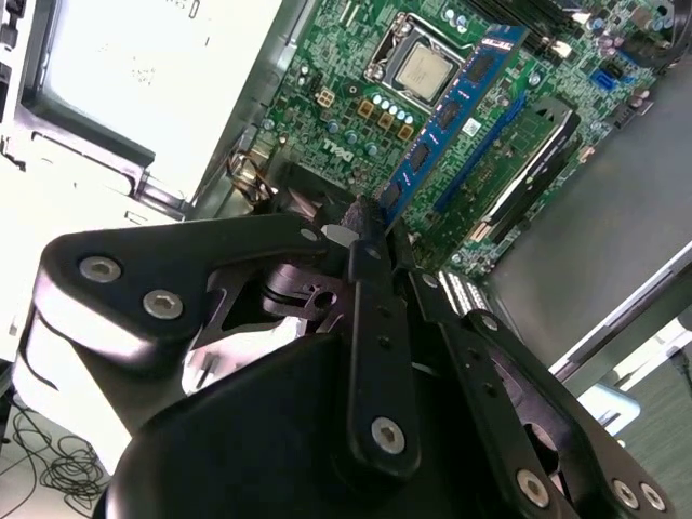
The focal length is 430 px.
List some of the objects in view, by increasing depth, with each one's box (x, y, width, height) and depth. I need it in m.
- green expansion card: [252, 0, 416, 277], 0.318 m
- black cable: [669, 349, 23, 48], 0.475 m
- black cable: [11, 402, 96, 116], 1.734 m

